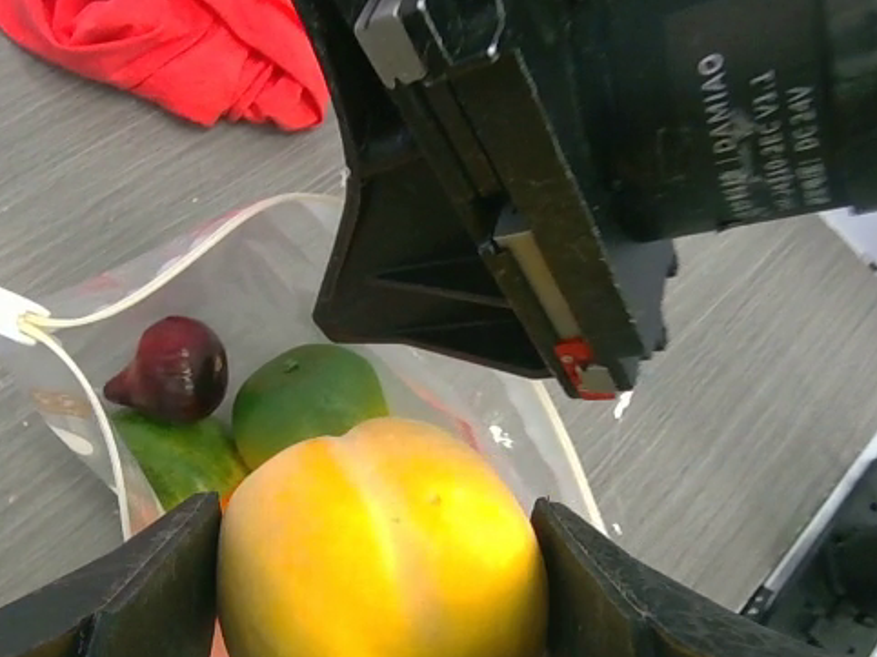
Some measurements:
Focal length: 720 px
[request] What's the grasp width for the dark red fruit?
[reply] 4.5 centimeters
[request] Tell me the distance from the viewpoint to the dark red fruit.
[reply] 32.1 centimeters
